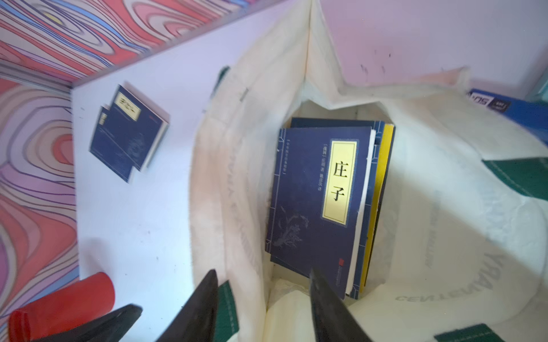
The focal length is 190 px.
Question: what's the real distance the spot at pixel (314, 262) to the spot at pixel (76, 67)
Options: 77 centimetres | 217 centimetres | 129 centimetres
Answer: 77 centimetres

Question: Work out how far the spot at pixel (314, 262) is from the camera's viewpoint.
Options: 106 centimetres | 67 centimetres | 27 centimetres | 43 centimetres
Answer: 27 centimetres

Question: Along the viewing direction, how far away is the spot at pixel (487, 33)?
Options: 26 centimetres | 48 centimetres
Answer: 26 centimetres

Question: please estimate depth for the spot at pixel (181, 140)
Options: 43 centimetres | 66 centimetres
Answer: 43 centimetres

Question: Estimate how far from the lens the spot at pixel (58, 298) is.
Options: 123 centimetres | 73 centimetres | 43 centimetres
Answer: 43 centimetres

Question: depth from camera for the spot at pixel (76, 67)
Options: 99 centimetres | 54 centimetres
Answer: 54 centimetres

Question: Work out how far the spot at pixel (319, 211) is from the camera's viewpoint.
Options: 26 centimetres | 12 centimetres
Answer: 26 centimetres

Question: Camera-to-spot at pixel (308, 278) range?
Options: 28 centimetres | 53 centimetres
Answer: 28 centimetres

